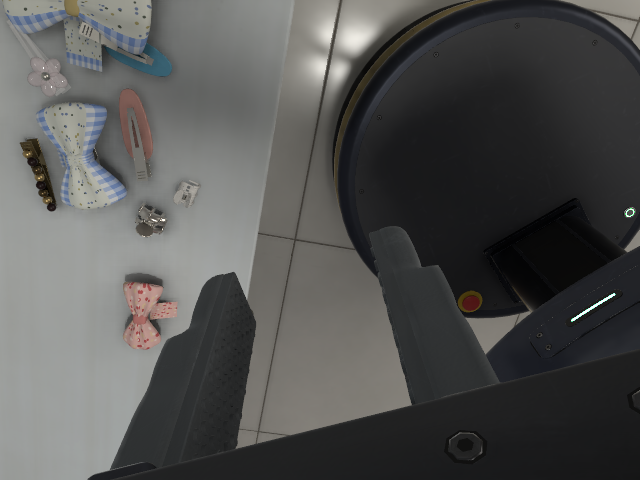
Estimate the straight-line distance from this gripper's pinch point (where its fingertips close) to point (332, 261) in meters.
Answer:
1.08

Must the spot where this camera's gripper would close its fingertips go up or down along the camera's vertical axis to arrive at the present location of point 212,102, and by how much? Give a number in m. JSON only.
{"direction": "up", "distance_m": 0.103}

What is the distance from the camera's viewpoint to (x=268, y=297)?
49.90 inches

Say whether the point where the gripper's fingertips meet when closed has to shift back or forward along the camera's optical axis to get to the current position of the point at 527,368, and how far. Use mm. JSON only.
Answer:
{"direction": "forward", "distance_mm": 167}

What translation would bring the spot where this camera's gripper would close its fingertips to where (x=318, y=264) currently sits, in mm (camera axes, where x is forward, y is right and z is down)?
(1079, -1, 47)

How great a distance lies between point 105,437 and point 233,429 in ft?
1.30

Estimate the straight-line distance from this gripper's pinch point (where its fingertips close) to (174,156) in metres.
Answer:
0.23

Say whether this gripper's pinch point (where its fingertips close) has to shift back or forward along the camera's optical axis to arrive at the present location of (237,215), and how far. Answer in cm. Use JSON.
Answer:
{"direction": "forward", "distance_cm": 21.3}

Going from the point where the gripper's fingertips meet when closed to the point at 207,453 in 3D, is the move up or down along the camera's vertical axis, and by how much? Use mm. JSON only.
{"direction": "down", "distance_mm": 29}

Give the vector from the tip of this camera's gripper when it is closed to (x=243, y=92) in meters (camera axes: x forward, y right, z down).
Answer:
(0.179, -0.047, -0.109)

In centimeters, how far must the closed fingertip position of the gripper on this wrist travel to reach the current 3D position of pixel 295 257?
107.1

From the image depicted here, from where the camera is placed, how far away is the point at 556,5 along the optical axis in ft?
2.58

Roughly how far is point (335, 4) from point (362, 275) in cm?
60.9

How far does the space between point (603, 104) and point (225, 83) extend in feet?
2.46

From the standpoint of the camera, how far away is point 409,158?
2.863ft

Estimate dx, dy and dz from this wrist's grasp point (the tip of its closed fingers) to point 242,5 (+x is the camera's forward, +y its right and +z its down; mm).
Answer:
(158, -45, -157)

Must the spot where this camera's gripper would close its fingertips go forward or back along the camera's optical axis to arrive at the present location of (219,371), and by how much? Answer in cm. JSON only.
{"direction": "back", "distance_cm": 3.9}

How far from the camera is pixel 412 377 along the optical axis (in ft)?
0.29

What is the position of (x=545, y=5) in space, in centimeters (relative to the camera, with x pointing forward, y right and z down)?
(78.6, 34.8, -36.2)

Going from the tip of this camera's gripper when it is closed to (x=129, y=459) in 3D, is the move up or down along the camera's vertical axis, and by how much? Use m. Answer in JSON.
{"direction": "down", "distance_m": 0.027}
